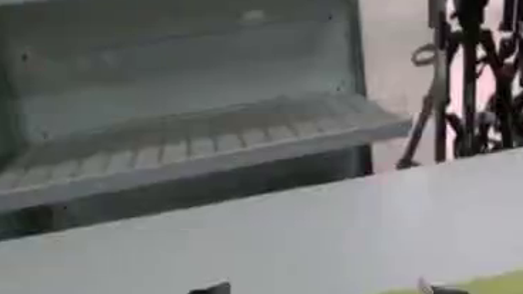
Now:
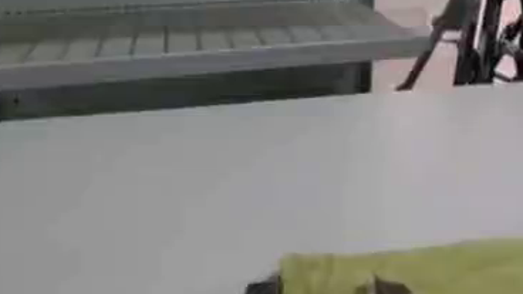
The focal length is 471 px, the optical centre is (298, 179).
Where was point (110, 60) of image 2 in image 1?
[143, 168]
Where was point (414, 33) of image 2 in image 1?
[399, 117]
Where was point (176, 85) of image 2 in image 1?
[201, 180]
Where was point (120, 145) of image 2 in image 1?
[156, 239]
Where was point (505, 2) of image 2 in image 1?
[478, 80]
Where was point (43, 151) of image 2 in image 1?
[101, 249]
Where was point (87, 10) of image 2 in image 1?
[123, 125]
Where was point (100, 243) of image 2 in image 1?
out of view
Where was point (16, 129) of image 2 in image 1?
[80, 234]
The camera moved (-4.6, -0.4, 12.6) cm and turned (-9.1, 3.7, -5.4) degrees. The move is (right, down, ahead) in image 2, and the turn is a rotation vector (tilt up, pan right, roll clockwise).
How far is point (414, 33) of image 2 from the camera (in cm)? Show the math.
Match in image 1: (399, 117)
Lens distortion: small
Corrected for the turn = (399, 117) rotated by (9.1, -3.7, 5.4) degrees = (379, 49)
Disparity in x = 379 - 414 = -35 px
Pixels from centre = 379 - 298 = 81 px
Depth = (focal length · move right - pixels from centre · move ahead) / disparity = (471 · (-4.6) - 81 · 12.6) / (-35) = (-2166.6 - 1020.6) / (-35) = -3187.2 / (-35) = 91.1 cm
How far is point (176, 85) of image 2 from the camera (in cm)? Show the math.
Match in image 1: (201, 180)
Lens distortion: small
Corrected for the turn = (201, 180) rotated by (9.1, -3.7, 5.4) degrees = (171, 93)
Disparity in y = 93 - 85 = 8 px, too small to triangulate
Depth by eye ≈ 112.7 cm
